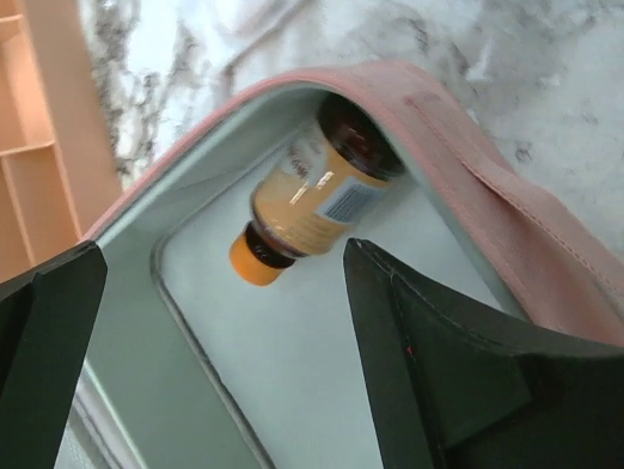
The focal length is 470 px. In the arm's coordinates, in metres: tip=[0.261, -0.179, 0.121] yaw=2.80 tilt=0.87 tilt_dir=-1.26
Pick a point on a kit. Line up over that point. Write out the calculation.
Kit: at (505, 187)
Going straight down, the gripper lands at: (303, 213)
Offset right in the image ≈ 0.072 m
Offset up in the image ≈ 0.020 m
Image right, in the arm's axes = (cos(yaw), sin(yaw)) = (cos(2.80), sin(2.80)) = (-0.942, 0.335)
Image up, in the arm's axes = (-sin(yaw), cos(yaw)) = (-0.335, -0.942)
Move = offset right × image right + offset up × image up = 0.072 × (-0.942, 0.335) + 0.020 × (-0.335, -0.942) = (-0.075, 0.005) m
Target = tip + move = (0.261, -0.179) + (-0.075, 0.005) = (0.186, -0.174) m
Distance to move = √((-0.075)² + 0.005²) = 0.075 m
Lined up before moving (within 0.02 m)? 0.075 ≥ 0.02, so no
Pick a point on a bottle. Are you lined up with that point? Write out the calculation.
Bottle: at (307, 199)
Going straight down, the gripper lands at: (303, 213)
Offset right in the image ≈ 0.001 m
Offset up in the image ≈ 0.006 m
Image right, in the arm's axes = (cos(yaw), sin(yaw)) = (cos(2.80), sin(2.80)) = (-0.942, 0.335)
Image up, in the arm's axes = (-sin(yaw), cos(yaw)) = (-0.335, -0.942)
Move = offset right × image right + offset up × image up = 0.001 × (-0.942, 0.335) + 0.006 × (-0.335, -0.942) = (-0.003, -0.005) m
Target = tip + move = (0.261, -0.179) + (-0.003, -0.005) = (0.258, -0.184) m
Distance to move = √((-0.003)² + (-0.005)²) = 0.006 m
Lined up (within 0.02 m)? 0.006 < 0.02, so yes
